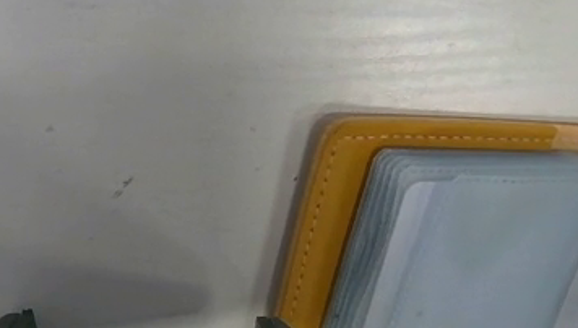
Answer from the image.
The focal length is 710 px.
What distance separates the spot at pixel (x=336, y=2) from the spot at pixel (x=231, y=306) in cm? Answer: 6.9cm
What distance separates the spot at pixel (x=59, y=25) from the spot at pixel (x=286, y=166) in cm? Answer: 5.5cm
What distance separates the spot at pixel (x=49, y=13) from the spot at pixel (x=346, y=77) in cm? Answer: 5.9cm
For this photo, is the spot at pixel (x=538, y=26) or the spot at pixel (x=336, y=2) closer to the camera? Answer: the spot at pixel (x=336, y=2)
Does the spot at pixel (x=231, y=306) or the spot at pixel (x=59, y=25) sit farther from the camera? Answer: the spot at pixel (x=231, y=306)
How far back from the lens is the spot at pixel (x=286, y=166) in cm? Answer: 14.9cm
